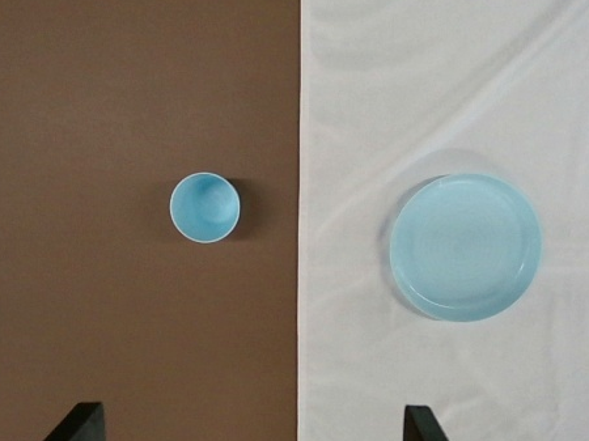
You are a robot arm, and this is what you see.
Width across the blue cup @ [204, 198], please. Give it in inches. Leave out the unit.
3.2
